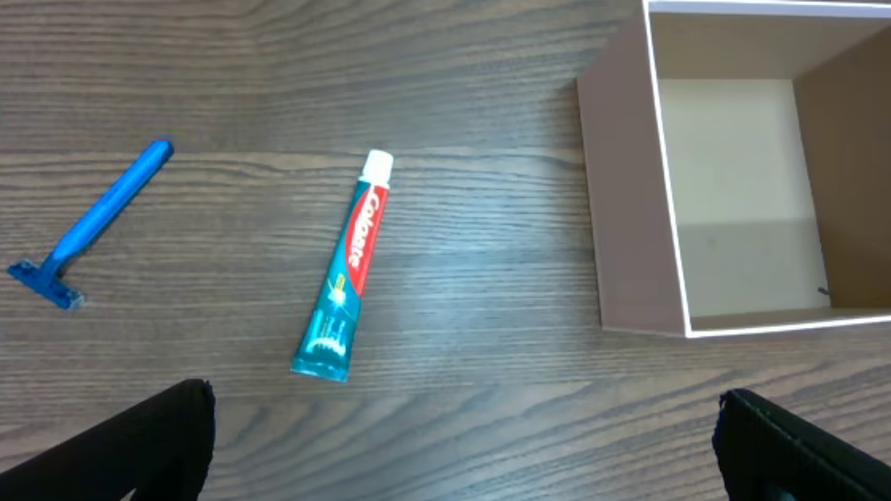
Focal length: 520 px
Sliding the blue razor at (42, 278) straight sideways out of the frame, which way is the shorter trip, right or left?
left

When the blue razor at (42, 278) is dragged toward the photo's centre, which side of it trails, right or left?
left

